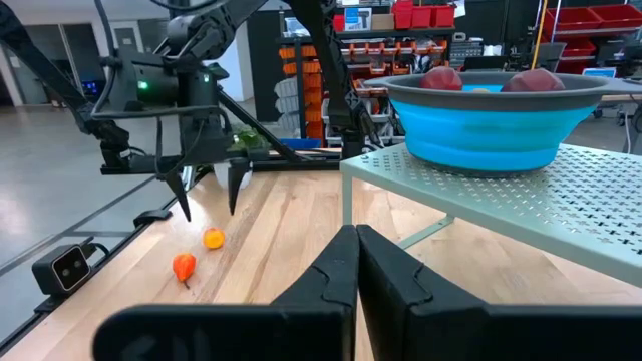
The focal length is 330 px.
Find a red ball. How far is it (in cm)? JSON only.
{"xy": [442, 79], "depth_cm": 36.6}
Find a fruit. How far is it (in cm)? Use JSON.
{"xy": [184, 265], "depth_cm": 41.6}
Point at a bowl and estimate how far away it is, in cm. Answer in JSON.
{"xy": [492, 131], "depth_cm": 25.7}
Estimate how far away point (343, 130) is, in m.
0.76
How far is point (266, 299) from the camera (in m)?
0.38
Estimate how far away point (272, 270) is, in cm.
43.4
